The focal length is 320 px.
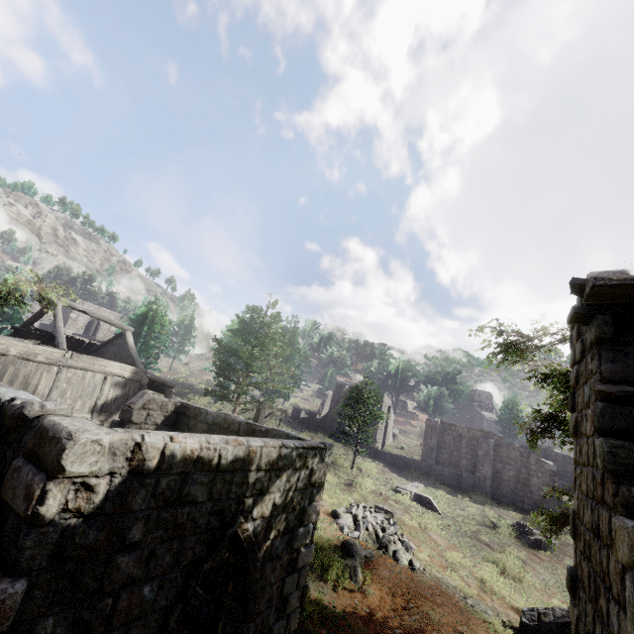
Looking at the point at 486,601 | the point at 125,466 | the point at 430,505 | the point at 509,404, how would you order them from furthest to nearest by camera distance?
the point at 509,404 > the point at 430,505 > the point at 486,601 > the point at 125,466

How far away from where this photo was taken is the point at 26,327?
69.9 feet

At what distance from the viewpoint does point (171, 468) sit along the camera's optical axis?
13.7 ft

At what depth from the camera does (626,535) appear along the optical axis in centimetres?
287

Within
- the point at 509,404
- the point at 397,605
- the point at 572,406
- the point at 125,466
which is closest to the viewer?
the point at 125,466

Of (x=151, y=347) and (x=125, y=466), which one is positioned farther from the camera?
(x=151, y=347)

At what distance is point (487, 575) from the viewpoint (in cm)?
1499

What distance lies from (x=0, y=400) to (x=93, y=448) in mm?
2033

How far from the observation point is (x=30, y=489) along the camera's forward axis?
3.06 m

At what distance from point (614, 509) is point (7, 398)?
744 centimetres

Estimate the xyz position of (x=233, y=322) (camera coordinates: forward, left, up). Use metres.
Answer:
(38.69, 10.22, -0.66)

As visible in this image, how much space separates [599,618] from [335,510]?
45.2 feet

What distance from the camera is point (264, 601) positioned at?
596 cm

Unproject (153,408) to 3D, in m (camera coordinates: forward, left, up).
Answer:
(9.73, 5.03, -2.81)

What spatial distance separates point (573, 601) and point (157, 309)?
1325 inches

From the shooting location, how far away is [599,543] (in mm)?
3863

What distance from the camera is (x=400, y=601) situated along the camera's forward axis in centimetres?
1085

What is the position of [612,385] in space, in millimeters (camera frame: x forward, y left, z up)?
(4148, -3870, -901)

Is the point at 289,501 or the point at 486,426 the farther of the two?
the point at 486,426

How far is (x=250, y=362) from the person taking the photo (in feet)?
68.6

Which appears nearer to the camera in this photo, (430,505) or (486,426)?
(430,505)

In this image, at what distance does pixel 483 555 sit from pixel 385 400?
2081cm

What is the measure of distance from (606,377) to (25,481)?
6.97m
